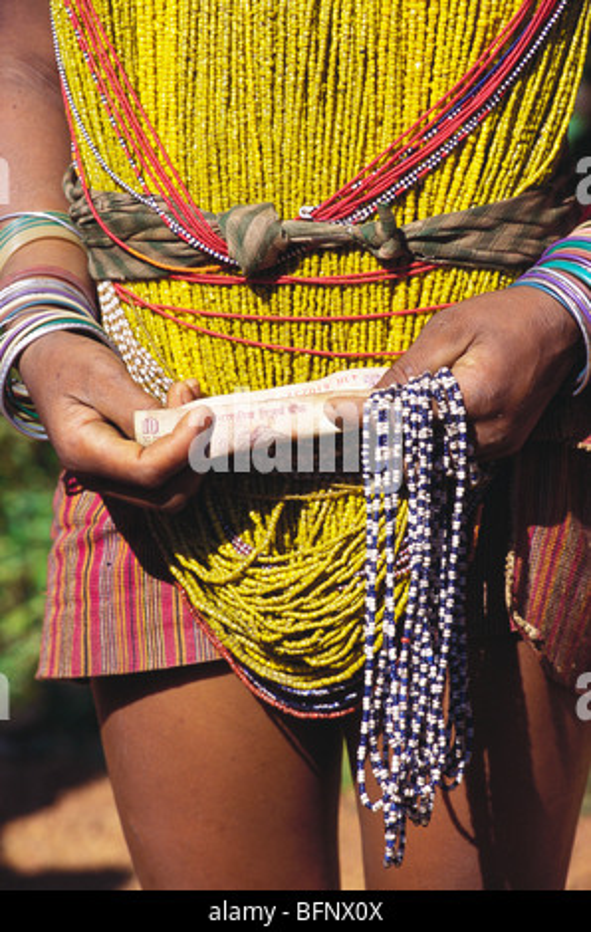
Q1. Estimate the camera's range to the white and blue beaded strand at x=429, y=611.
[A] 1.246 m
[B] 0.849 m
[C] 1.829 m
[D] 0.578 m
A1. B

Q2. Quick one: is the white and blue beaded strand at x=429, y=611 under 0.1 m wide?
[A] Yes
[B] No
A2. A

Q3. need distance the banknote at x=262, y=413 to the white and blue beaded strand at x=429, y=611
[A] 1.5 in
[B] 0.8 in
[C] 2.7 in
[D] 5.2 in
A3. D

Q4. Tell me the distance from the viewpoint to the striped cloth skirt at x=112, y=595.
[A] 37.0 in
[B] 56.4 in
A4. A

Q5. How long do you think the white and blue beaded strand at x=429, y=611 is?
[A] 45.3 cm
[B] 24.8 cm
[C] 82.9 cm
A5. B

